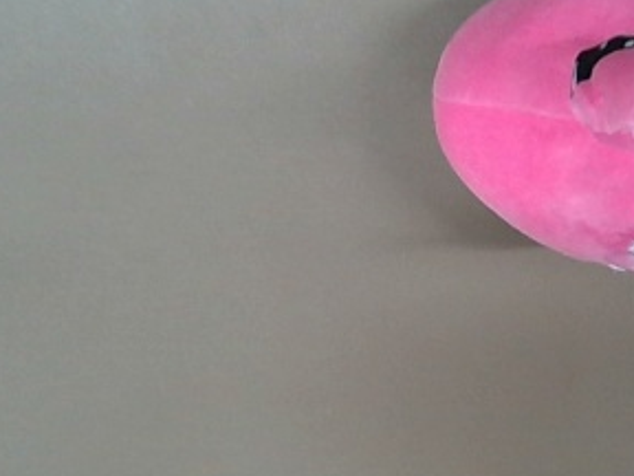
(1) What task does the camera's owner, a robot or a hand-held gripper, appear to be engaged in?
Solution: Possibly approaching an object to grasp it
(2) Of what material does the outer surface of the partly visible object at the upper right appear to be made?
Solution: It appears to be made of soft, plush fabric.
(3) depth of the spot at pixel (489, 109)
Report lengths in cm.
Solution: 40.2 cm.
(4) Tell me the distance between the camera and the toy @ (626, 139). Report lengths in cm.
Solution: 32.3 cm.
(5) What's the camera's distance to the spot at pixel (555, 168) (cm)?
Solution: 38.9 cm.
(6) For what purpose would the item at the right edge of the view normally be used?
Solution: It appears to be a plush toy, which is normally used for play or comfort.
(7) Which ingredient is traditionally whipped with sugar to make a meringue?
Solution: Egg whites
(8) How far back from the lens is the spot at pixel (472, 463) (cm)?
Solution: 57.6 cm.
